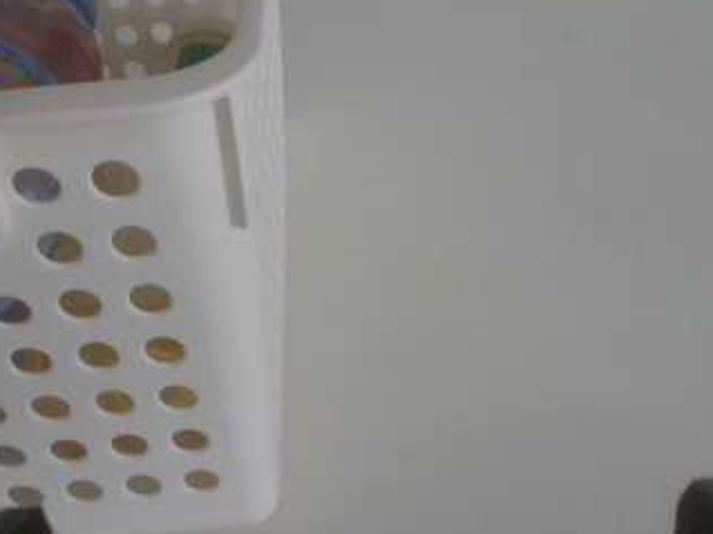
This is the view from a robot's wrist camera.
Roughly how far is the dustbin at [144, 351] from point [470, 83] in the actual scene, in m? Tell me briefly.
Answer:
Roughly 0.274 metres in a straight line.
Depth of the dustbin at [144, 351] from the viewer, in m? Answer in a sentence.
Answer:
The camera is 0.241 metres from the dustbin at [144, 351].
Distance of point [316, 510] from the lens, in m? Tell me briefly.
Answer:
Depth: 0.276 metres.
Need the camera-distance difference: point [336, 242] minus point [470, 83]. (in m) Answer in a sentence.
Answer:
Depth difference is -0.095 metres.
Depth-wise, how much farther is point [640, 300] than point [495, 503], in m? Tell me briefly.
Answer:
Roughly 0.064 metres.
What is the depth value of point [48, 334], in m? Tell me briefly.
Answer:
Close to 0.237 metres.
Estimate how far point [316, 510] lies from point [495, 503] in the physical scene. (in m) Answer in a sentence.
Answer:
It comes to 0.049 metres.
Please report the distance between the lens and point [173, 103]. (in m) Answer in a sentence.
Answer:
It's 0.195 metres away.
